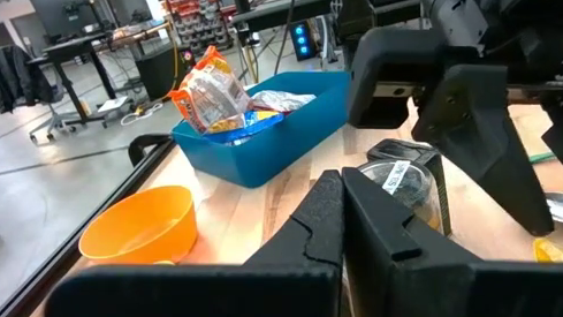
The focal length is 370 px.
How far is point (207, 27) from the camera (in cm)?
491.3
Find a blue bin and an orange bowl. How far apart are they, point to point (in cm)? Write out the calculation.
Blue bin: at (248, 163), depth ≈ 46.6 cm
Orange bowl: at (114, 236), depth ≈ 41.4 cm
Difference in the image plane ≈ 16.1 cm
Depth difference = 46.6 - 41.4 = 5.2 cm
Distance = √(difference in the image plane² + depth difference²) = √(16.1² + 5.2²) = 16.9 cm
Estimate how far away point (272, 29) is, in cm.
132.7
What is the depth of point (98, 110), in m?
4.27
